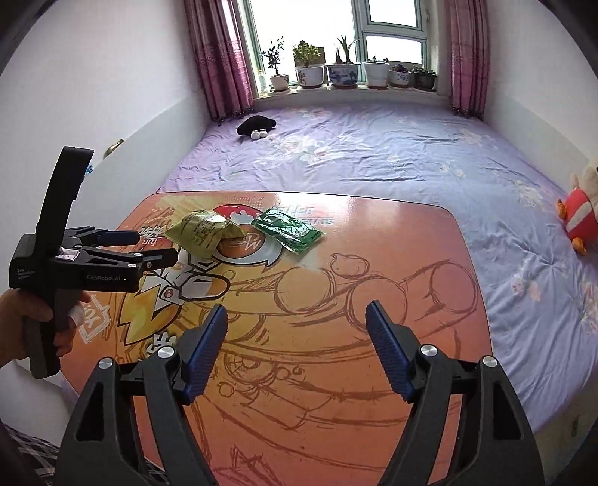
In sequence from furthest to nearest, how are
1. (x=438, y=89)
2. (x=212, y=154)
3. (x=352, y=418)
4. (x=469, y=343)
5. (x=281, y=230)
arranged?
(x=438, y=89) > (x=212, y=154) > (x=281, y=230) > (x=469, y=343) > (x=352, y=418)

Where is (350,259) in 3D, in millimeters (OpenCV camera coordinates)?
(56, 15, 244)

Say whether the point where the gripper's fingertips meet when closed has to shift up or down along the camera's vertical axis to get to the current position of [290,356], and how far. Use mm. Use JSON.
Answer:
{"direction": "down", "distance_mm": 56}

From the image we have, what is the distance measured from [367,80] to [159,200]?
5.421 feet

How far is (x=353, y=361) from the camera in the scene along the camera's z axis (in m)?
0.168

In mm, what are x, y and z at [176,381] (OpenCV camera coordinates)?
(-42, 47, 61)

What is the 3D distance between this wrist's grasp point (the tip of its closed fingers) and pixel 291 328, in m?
0.076

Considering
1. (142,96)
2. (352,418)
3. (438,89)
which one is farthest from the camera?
(438,89)

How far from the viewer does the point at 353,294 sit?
8.45 inches

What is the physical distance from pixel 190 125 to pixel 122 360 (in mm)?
1385

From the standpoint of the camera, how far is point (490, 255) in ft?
1.655

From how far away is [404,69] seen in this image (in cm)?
117.9

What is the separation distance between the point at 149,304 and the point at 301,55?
173.2cm

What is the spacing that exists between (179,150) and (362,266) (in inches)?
48.94

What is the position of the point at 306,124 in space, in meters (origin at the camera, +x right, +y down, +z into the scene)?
(0.048, -0.724, 1.240)

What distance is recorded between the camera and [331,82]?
134.9cm

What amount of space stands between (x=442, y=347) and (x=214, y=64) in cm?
173.2

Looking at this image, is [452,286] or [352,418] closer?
[352,418]

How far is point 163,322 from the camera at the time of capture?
0.672 ft

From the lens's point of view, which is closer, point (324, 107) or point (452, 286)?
point (452, 286)

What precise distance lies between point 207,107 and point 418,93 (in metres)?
1.554

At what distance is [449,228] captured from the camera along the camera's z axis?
0.870ft

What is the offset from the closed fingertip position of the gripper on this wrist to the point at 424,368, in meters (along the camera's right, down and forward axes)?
(0.045, 0.008, -0.064)

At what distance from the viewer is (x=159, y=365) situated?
63mm

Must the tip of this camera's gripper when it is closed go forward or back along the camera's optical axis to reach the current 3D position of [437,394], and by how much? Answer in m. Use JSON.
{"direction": "back", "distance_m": 0.079}

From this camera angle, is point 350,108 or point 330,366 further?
point 350,108

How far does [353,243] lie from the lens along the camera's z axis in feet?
0.856
